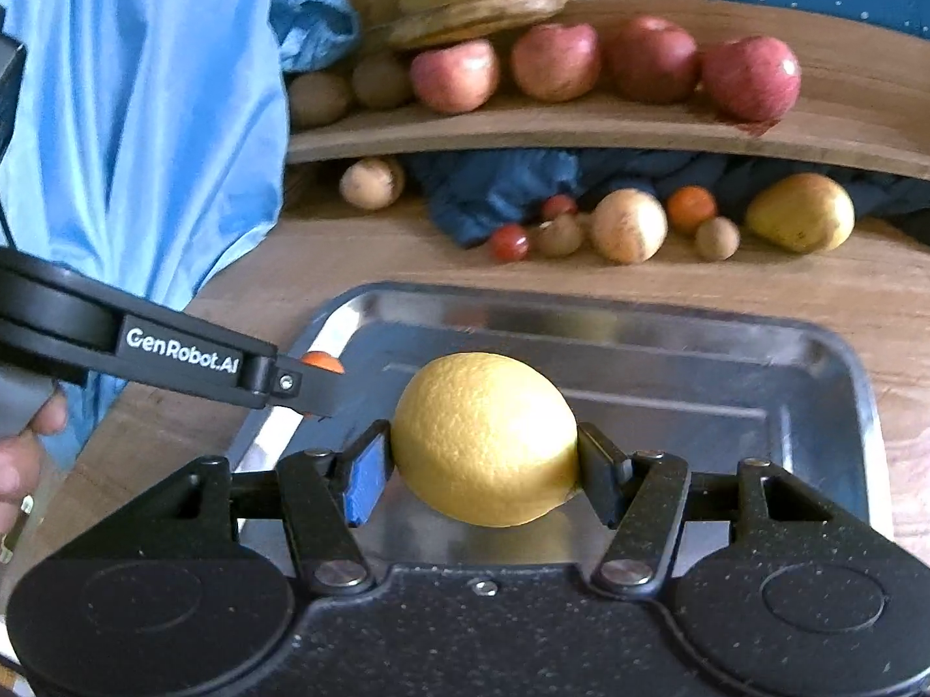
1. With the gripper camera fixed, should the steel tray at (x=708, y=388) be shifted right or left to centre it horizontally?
left
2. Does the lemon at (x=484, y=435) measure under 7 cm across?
Yes
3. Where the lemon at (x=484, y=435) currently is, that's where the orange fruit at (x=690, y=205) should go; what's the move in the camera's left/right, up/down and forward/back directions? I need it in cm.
13.3 to the left, then 10.0 down, then 17.1 back
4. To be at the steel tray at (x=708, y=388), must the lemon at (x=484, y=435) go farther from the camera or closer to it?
farther
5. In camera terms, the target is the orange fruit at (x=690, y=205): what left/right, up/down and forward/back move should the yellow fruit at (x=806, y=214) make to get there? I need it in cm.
6.3 to the left, then 0.9 up, then 4.4 forward
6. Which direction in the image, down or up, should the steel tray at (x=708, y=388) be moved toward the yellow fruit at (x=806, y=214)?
up
